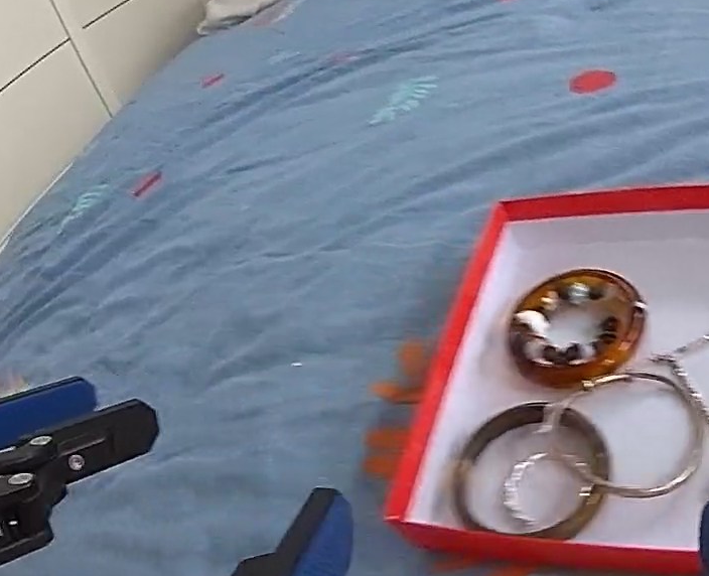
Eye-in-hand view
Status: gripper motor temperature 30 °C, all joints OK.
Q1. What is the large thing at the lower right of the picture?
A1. It is a shallow open box with bangles and other jewellery in it.

Q2. Of the two, pixel x=15, y=381 and pixel x=77, y=557, which is closest to the camera?
A2. Pixel x=77, y=557

Q3. Checking: how far is pixel x=512, y=441 from my camera right now (m)?
A3. 0.270 meters

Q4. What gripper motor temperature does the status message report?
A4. 30 °C

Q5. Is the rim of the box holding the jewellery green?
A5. No, the rim is red.

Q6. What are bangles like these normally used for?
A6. They are worn around the wrist as jewellery.

